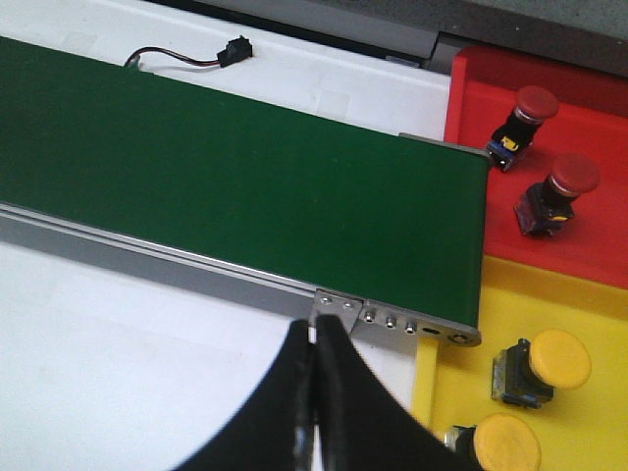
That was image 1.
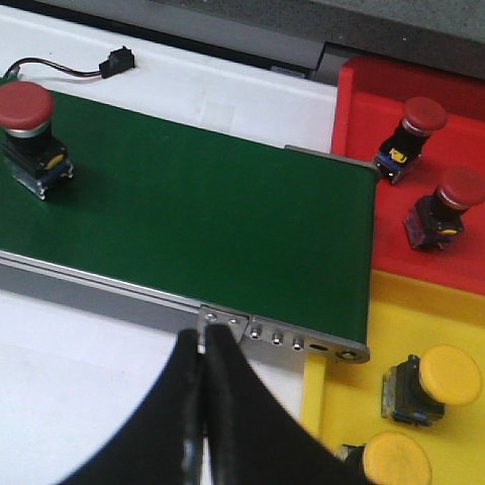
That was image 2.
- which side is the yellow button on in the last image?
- right
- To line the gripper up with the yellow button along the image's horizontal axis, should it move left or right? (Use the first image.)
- right
